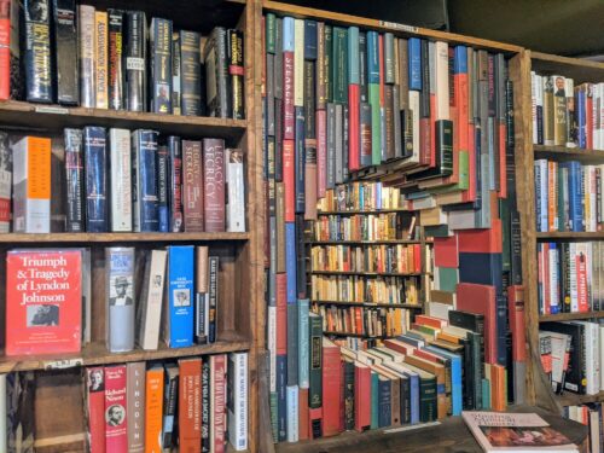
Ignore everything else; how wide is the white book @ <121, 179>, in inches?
1.8

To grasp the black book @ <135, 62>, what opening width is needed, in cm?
4.8

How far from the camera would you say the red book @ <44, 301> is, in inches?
55.2

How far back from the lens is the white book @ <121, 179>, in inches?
57.0

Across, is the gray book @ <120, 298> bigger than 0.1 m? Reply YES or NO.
NO.

